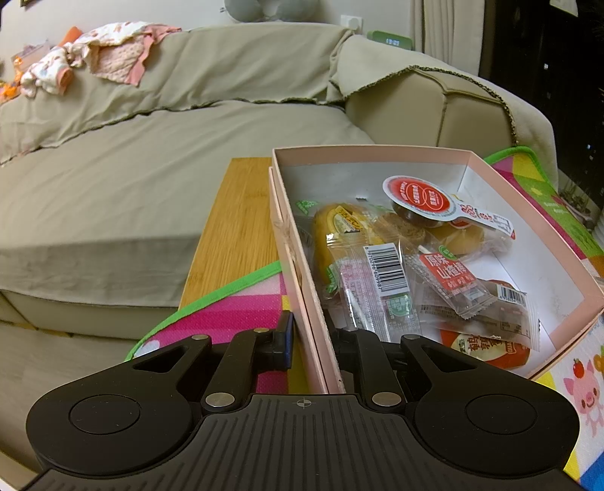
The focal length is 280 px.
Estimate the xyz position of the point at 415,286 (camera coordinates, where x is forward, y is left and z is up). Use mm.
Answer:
(144, -62, -20)

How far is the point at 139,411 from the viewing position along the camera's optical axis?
4.9 cm

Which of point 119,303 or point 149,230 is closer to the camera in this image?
point 149,230

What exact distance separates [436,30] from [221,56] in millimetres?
642

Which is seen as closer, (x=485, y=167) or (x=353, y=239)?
(x=353, y=239)

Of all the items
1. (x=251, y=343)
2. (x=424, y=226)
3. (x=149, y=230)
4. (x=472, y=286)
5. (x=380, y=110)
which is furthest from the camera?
(x=380, y=110)

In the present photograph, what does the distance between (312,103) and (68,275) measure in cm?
79.3

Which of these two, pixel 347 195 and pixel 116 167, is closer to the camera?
pixel 347 195

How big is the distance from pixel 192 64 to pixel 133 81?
0.209 meters

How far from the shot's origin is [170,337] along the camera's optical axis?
156 mm

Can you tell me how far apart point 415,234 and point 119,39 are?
1.009 m

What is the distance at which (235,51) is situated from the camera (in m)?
0.691

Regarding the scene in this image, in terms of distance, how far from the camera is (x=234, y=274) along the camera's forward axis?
0.675ft

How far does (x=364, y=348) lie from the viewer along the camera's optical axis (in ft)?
0.271

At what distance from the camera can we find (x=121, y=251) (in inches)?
15.17

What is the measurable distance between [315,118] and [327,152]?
52.9 centimetres

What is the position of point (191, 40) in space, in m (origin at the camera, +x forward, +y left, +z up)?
(0.646, 0.341, 0.643)

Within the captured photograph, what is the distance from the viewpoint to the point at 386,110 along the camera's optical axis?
48.5 centimetres

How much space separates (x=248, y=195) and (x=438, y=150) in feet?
0.622

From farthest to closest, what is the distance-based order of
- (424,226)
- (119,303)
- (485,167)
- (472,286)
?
(119,303) > (485,167) > (424,226) > (472,286)

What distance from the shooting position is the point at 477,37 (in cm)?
47.6

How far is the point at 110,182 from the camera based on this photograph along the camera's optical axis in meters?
0.441

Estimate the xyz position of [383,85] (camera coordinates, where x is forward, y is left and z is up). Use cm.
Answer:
(47.4, -16.0, 32.1)
